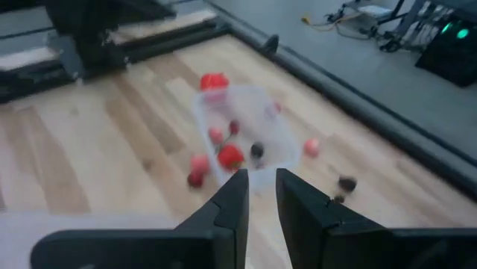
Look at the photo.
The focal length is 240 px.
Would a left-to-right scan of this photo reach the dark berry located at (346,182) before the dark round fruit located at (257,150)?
no

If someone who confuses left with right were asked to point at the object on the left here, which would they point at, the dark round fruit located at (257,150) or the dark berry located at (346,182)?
the dark berry

